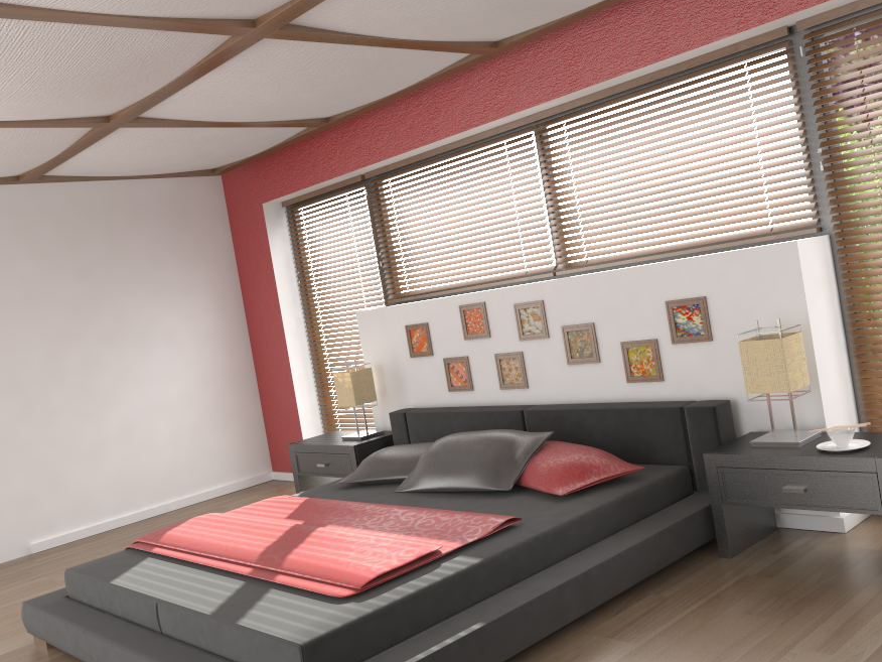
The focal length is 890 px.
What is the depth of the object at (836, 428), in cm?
327.6
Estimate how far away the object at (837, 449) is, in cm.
328.6
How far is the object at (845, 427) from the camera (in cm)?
328.4
